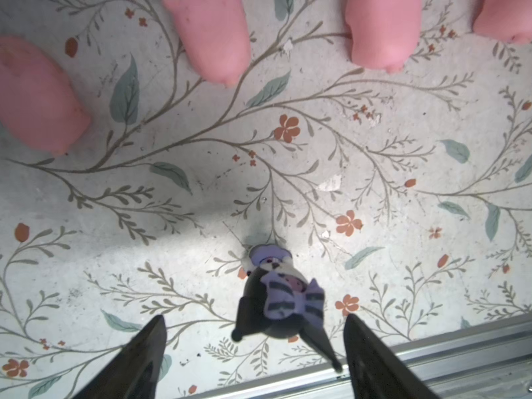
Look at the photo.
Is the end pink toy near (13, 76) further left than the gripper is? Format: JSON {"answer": true}
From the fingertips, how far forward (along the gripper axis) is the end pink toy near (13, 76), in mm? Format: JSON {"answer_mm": 40}
